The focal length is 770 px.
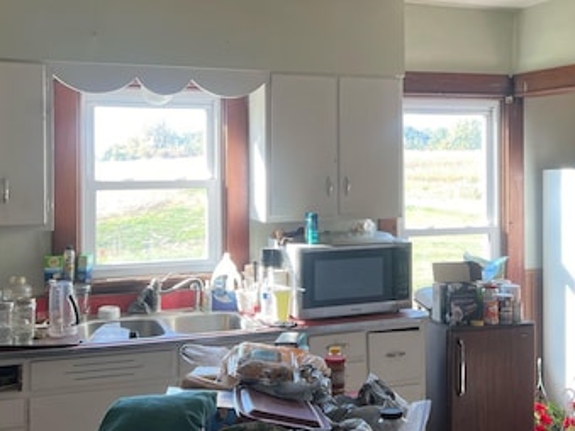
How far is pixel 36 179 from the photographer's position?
360cm

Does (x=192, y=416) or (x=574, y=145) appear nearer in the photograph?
(x=192, y=416)

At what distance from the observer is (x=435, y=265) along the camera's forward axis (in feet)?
13.4

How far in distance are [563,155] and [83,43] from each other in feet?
10.0

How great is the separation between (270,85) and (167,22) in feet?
1.95

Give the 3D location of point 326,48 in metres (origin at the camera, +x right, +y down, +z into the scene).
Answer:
(0.21, -0.89, 4.03)

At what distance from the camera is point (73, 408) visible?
3362mm

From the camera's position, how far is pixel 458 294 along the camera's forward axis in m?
3.99

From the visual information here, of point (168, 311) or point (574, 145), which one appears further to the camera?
point (574, 145)

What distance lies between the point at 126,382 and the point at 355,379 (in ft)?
3.52

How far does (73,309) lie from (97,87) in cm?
104

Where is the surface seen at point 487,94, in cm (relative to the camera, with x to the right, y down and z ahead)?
(126, -76, 470)

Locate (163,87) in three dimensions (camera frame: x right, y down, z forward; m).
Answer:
(-0.61, -0.64, 3.81)

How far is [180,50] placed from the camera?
150 inches

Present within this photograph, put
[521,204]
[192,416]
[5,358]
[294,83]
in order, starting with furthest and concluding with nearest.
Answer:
[521,204] → [294,83] → [5,358] → [192,416]

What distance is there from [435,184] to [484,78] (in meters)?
0.73

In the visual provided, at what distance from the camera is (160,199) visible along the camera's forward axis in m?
4.18

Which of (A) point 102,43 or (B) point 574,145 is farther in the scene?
(B) point 574,145

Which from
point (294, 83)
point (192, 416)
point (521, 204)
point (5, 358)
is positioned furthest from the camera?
point (521, 204)

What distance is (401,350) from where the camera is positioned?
12.6 ft

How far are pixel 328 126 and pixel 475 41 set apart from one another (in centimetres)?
133

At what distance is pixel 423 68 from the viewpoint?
458cm

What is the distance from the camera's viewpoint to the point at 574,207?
14.6ft
